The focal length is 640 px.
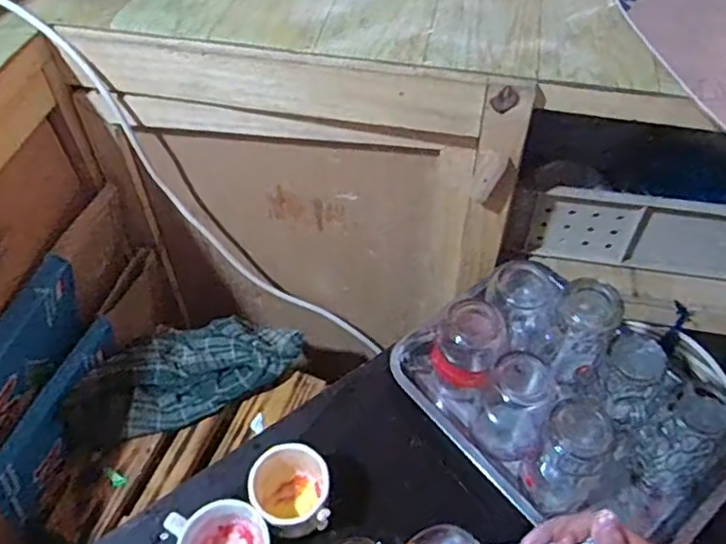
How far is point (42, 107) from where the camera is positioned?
0.78m

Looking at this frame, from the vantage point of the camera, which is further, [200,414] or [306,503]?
[200,414]

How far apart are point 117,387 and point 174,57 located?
0.45 meters

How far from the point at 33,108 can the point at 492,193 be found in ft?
1.87

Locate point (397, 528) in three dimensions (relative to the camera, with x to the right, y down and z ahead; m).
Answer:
(0.038, 0.277, 0.718)

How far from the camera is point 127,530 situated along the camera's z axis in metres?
0.71

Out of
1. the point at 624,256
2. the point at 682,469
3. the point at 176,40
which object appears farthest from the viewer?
the point at 624,256

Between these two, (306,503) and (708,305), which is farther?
(708,305)

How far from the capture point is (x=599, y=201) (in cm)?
86.3

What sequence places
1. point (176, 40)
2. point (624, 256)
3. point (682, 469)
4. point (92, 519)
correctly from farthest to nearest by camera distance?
point (624, 256) → point (92, 519) → point (176, 40) → point (682, 469)

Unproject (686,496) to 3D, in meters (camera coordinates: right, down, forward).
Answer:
(0.343, 0.236, 0.698)

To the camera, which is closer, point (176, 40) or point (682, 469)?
point (682, 469)

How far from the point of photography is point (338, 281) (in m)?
1.06

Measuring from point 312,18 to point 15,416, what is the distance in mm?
598

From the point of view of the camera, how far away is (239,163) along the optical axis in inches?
38.70

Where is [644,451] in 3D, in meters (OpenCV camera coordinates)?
(0.296, 0.187, 0.690)

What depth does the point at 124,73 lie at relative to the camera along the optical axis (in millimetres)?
779

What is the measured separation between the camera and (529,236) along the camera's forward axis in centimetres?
94.0

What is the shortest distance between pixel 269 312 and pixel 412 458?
0.48 m

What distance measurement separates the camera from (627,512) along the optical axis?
2.345ft

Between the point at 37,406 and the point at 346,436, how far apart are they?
1.291 feet

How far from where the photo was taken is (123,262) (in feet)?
3.21

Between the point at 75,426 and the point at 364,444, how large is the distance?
0.39m
